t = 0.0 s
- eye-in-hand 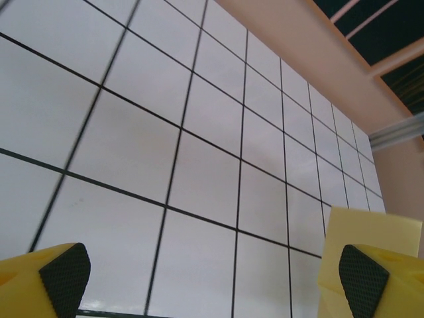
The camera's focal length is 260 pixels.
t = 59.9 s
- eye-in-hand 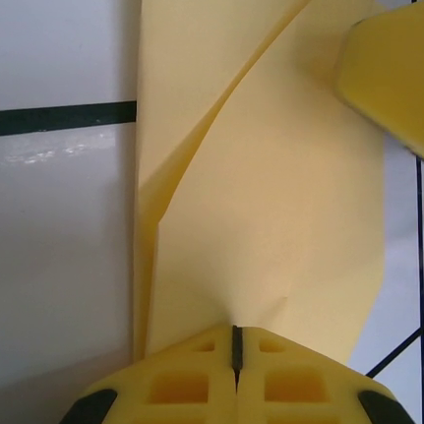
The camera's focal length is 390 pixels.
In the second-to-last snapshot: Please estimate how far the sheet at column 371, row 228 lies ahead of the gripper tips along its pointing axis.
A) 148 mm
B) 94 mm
A) 148 mm
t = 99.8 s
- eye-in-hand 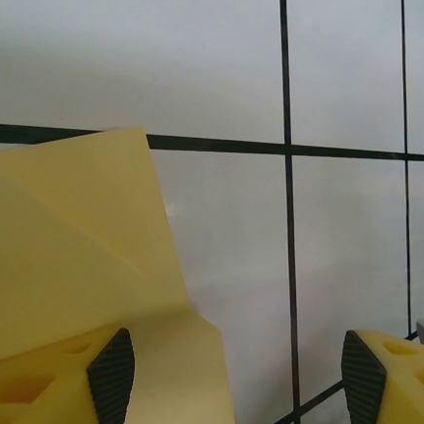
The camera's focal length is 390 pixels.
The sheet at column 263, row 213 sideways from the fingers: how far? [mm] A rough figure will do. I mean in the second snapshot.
right 7 mm
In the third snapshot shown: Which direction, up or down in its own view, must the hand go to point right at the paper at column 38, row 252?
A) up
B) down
A) up
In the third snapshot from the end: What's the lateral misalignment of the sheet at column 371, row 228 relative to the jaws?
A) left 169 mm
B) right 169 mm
B) right 169 mm
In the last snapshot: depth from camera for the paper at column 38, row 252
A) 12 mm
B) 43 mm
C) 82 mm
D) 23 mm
C) 82 mm
